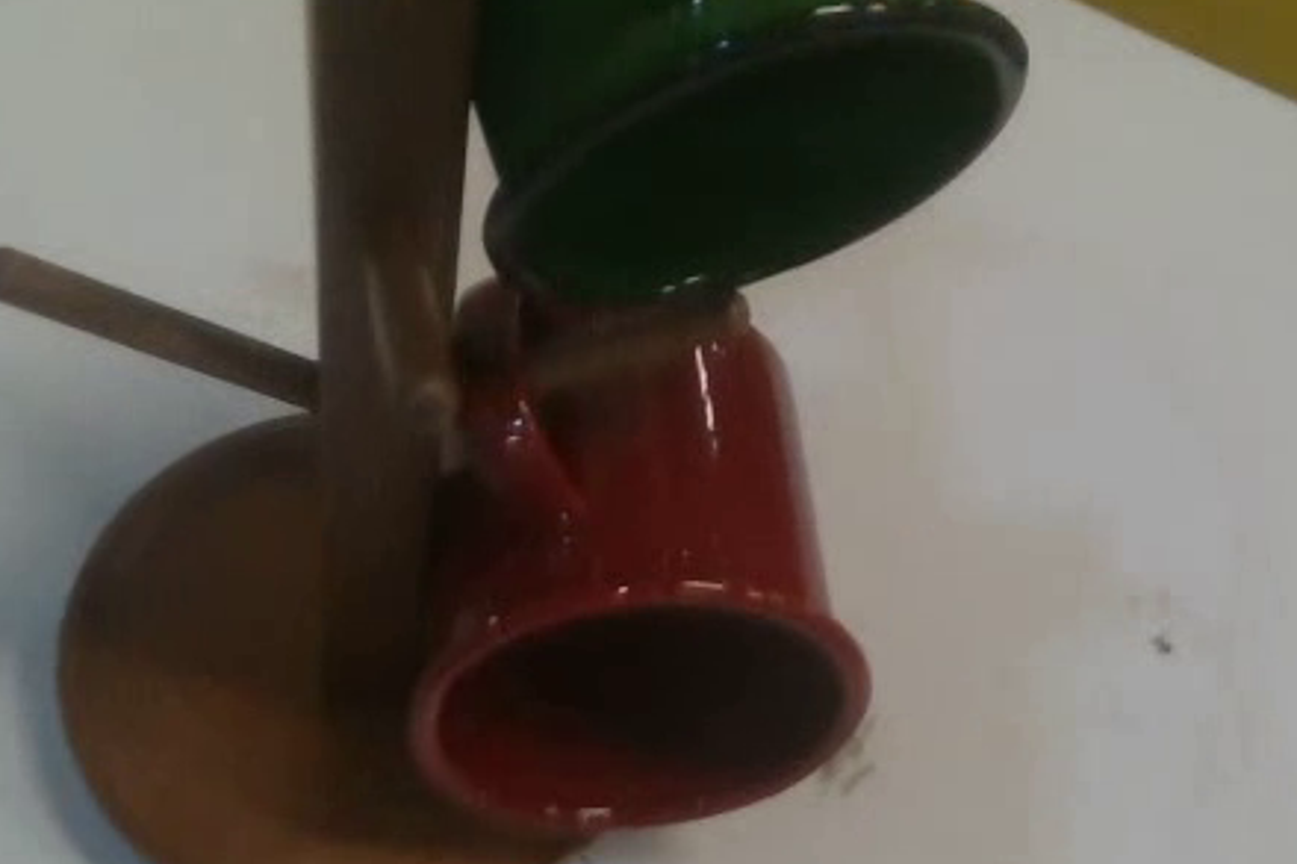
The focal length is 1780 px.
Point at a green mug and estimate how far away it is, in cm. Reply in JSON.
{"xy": [708, 157], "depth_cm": 31.5}
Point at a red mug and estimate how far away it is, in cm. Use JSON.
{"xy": [644, 664], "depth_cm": 43.7}
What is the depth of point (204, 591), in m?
0.447
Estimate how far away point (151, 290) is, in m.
0.510
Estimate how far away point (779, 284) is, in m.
0.554
